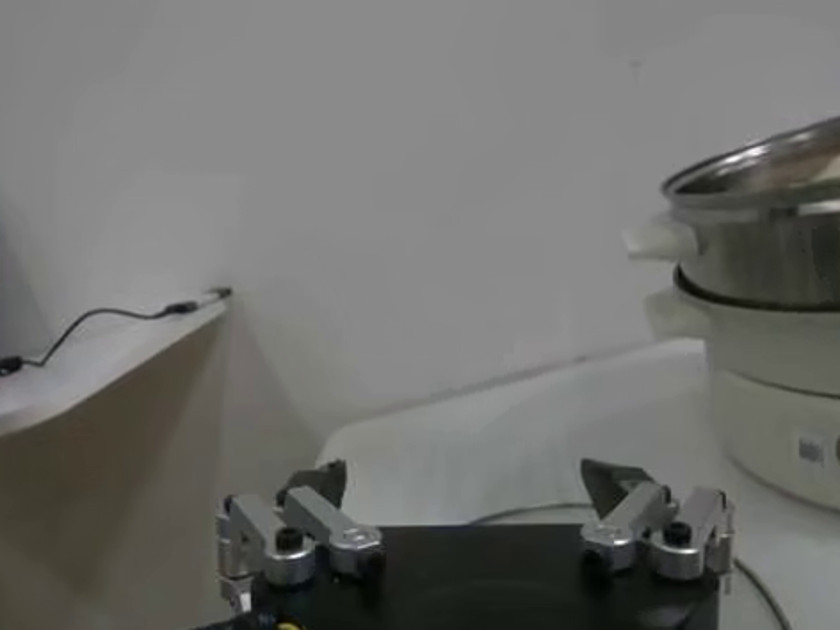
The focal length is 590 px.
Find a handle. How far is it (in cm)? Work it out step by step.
Location: (664, 239)
Edges: (625, 248), (692, 231)
Size in pixels = √((692 − 625)² + (248 − 231)²) = 69 px
Real size ≈ 4.5 cm
Distance = focal length × real size ÷ size in pixels = 590 × 4.5 ÷ 69 = 38.5 cm
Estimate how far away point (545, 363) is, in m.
0.754
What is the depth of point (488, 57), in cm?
65.6
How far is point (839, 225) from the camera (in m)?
0.301
